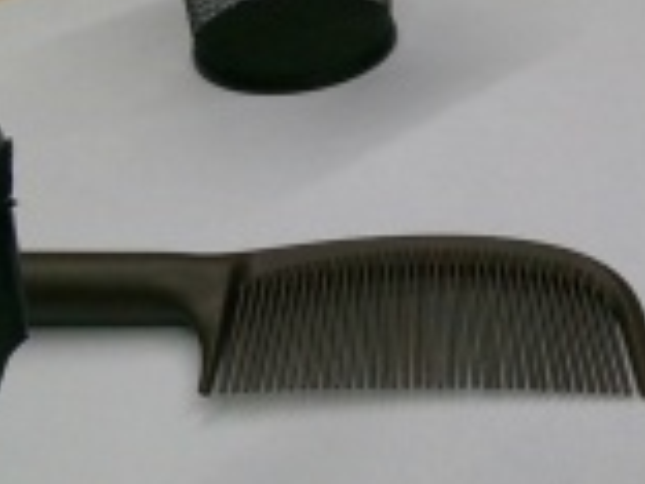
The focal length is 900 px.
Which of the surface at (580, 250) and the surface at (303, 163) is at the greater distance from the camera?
the surface at (303, 163)
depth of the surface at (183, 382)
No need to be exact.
227mm
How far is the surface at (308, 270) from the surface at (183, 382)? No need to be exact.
42mm
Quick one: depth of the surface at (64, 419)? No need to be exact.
222mm
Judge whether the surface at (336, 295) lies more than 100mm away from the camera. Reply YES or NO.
YES
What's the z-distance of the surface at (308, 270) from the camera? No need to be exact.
240mm
